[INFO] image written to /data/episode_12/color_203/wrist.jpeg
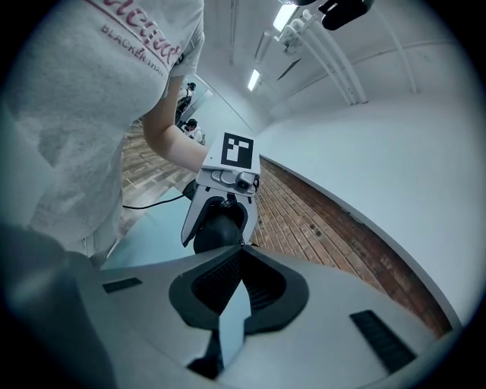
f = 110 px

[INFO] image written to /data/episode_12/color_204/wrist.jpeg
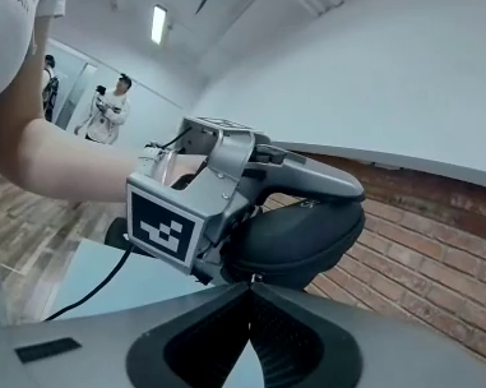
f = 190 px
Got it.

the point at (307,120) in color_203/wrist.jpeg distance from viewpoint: 176 centimetres
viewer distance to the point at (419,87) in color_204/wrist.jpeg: 51 centimetres
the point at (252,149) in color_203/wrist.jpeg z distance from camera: 18 centimetres
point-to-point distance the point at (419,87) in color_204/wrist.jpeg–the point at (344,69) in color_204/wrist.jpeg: 48 centimetres
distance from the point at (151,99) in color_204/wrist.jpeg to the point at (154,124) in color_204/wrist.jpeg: 54 centimetres
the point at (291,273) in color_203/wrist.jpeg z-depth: 6 centimetres
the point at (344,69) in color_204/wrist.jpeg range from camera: 88 centimetres
